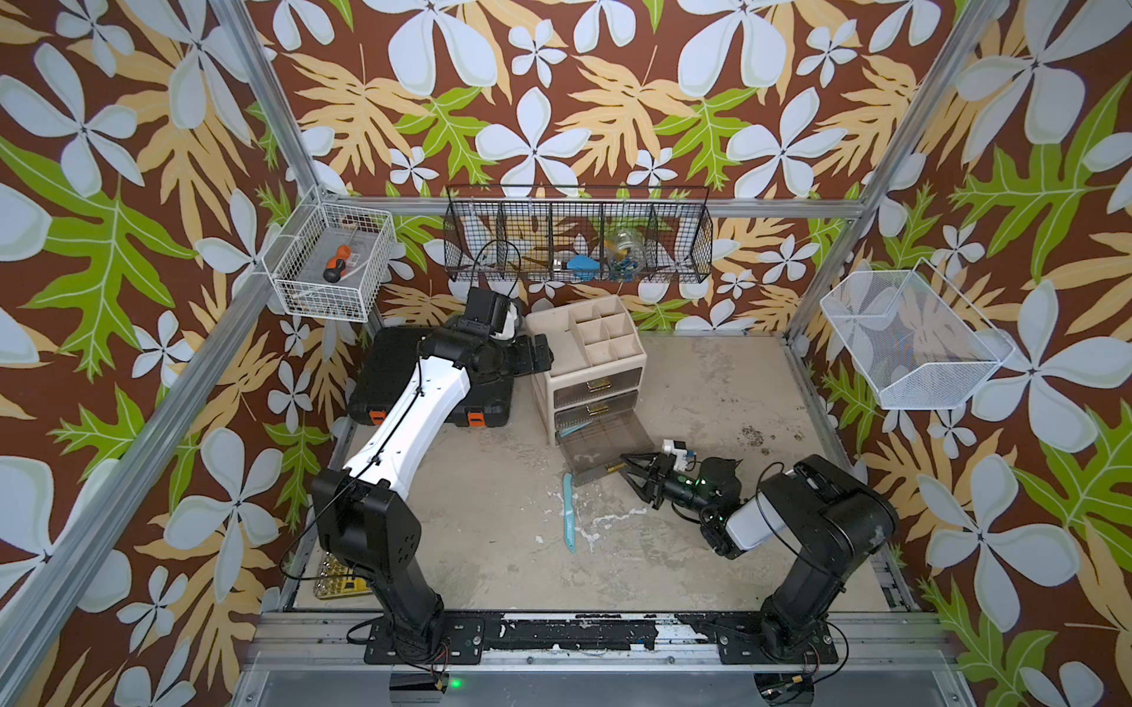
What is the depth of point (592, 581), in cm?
82.3
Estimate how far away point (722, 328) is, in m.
1.265
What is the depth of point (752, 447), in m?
1.011
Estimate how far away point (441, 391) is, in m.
0.531
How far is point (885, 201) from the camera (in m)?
0.919
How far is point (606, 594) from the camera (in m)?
0.811
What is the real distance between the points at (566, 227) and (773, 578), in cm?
83.9
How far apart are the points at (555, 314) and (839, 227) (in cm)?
71.4
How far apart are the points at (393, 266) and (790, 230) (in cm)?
97.4
